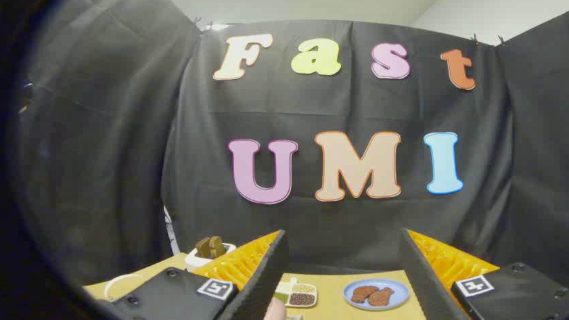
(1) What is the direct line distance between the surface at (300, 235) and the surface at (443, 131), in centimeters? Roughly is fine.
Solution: 84
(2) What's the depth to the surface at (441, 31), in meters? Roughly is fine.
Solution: 1.39
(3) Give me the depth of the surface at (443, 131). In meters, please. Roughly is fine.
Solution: 0.80
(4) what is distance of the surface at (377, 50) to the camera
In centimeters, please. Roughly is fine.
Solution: 94
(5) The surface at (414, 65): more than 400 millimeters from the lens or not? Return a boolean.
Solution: true
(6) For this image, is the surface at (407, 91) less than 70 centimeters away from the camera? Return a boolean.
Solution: false
